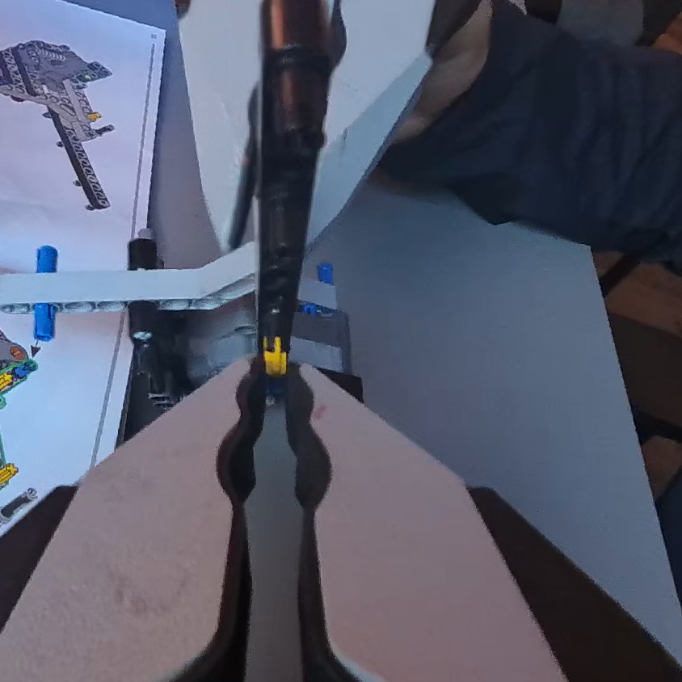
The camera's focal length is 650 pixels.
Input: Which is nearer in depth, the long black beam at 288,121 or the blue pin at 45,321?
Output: the long black beam
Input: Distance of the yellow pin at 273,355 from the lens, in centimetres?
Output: 13.7 centimetres
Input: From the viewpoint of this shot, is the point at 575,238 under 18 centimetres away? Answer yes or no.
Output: no
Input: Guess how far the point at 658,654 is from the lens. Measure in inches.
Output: 2.8 inches
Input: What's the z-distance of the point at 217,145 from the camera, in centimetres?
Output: 16.3 centimetres
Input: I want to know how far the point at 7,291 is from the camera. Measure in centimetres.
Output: 15.2 centimetres
